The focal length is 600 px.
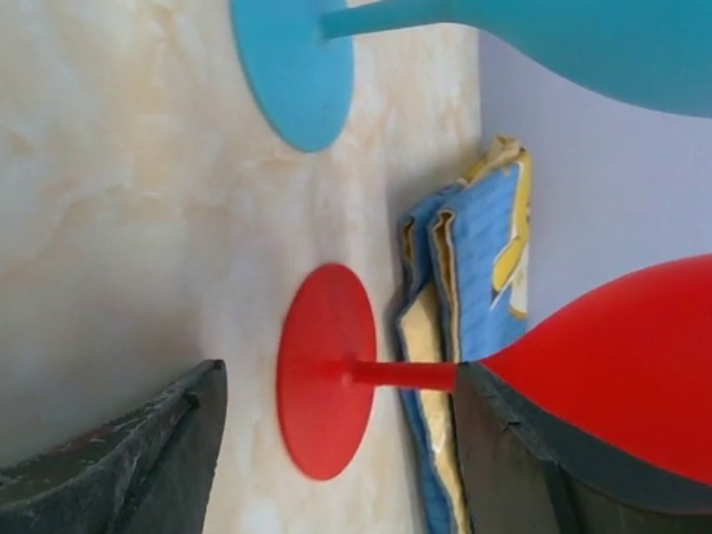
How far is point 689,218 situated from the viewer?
42.5 centimetres

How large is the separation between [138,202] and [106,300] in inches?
0.89

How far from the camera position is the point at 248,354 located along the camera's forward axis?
0.540 feet

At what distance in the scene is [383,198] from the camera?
25.3 cm

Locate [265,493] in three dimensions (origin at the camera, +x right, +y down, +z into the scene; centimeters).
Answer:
(-2.6, 6.6, 17.2)

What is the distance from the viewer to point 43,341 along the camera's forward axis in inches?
4.21

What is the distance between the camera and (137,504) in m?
0.082

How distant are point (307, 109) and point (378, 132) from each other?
0.212ft

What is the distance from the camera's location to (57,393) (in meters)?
0.109

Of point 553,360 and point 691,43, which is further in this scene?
point 553,360

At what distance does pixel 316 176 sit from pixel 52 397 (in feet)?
0.375

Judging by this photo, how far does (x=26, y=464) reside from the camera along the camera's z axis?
8.4 centimetres

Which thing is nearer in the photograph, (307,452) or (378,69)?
(307,452)

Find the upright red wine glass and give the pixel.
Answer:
(676, 361)

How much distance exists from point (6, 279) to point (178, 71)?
64mm

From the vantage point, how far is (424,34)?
30.4 centimetres

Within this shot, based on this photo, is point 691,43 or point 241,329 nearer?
point 691,43

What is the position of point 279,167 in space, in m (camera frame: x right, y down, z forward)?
(-0.023, -0.030, 0.180)
